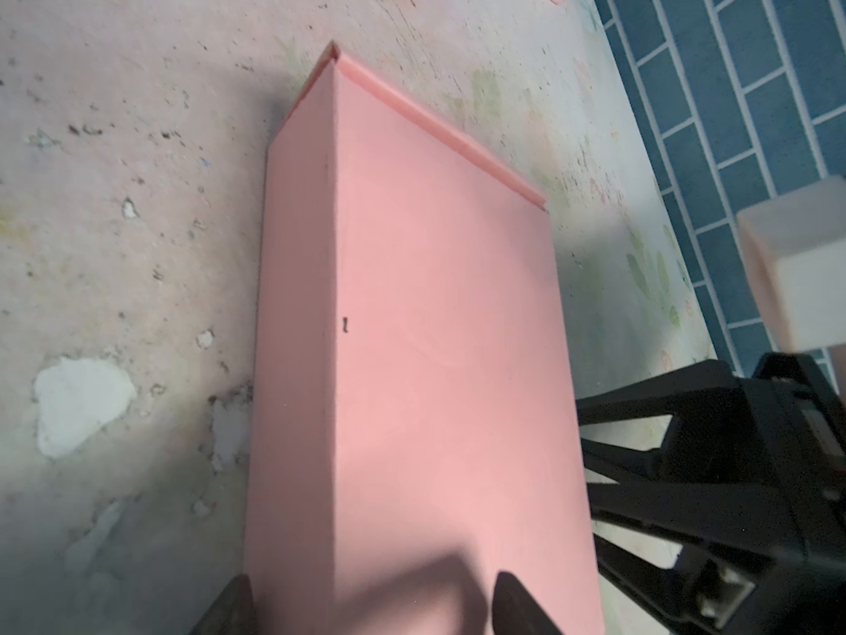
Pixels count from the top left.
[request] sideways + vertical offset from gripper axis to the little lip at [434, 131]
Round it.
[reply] Right: 0.02 m / up: 0.09 m
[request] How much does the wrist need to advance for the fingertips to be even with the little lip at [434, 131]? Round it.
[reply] 0.08 m
